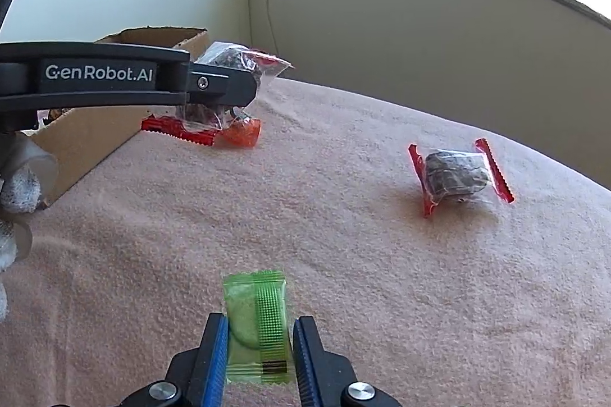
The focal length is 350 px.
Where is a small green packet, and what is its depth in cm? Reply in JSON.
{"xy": [256, 325], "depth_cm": 11.9}
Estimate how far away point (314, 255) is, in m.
0.20
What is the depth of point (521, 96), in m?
0.51
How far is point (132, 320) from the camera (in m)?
0.17
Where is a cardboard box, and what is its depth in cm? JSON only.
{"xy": [97, 129], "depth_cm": 25.7}
